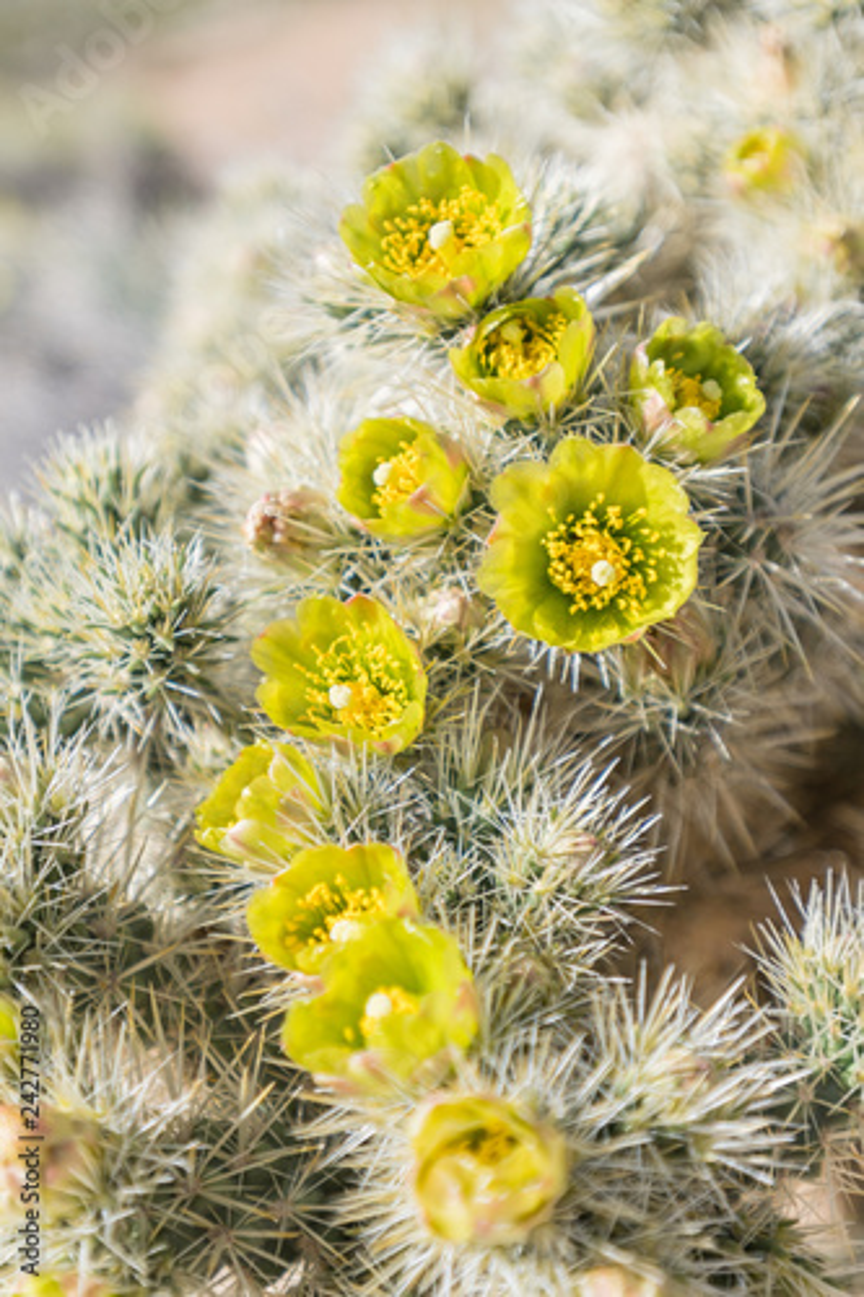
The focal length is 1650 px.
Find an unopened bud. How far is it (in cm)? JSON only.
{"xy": [286, 522], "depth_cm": 36.4}
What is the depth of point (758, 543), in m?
0.365
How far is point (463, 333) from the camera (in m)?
0.364
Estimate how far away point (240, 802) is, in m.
0.336
